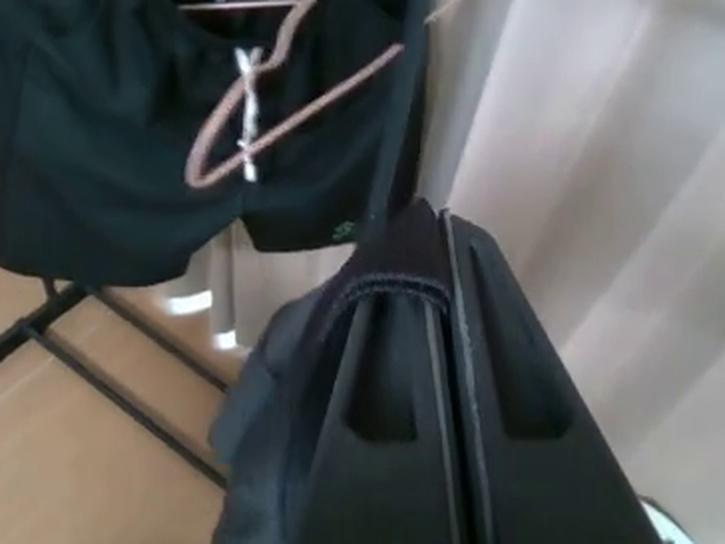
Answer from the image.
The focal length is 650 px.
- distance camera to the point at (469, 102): 79.0 centimeters
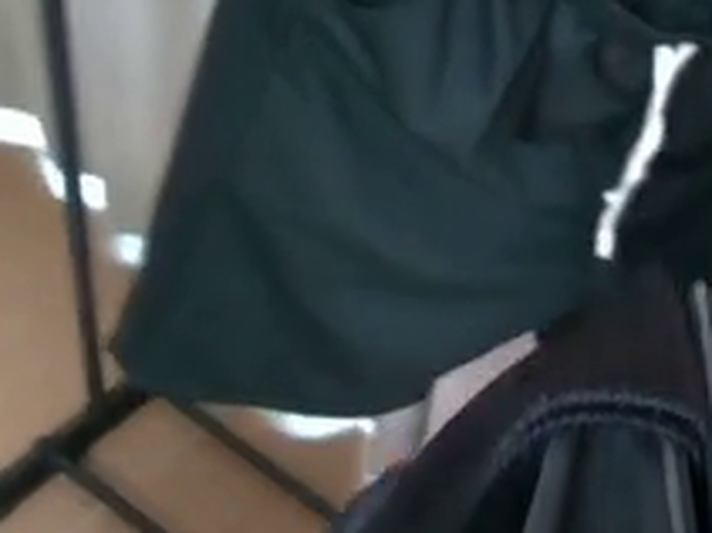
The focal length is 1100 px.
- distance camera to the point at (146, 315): 80.1 centimeters
